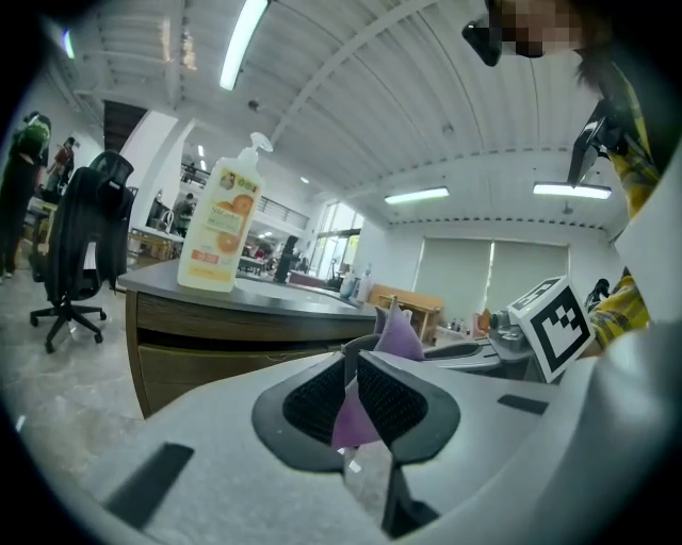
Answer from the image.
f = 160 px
**Find the distance between the spot at pixel <210, 275> and the camera.
A. 0.10 m
B. 0.22 m
C. 0.02 m
D. 0.05 m**
B. 0.22 m

**Compute the depth of the spot at pixel <467, 155> in camera coordinates.
A. 1.09 m
B. 1.66 m**
B. 1.66 m

**If you measured straight from the spot at pixel <491, 281> to the cloth seen at <400, 335> with a ruler, what would you get?
A. 1.10 m
B. 0.57 m
C. 4.10 m
D. 2.12 m**
C. 4.10 m

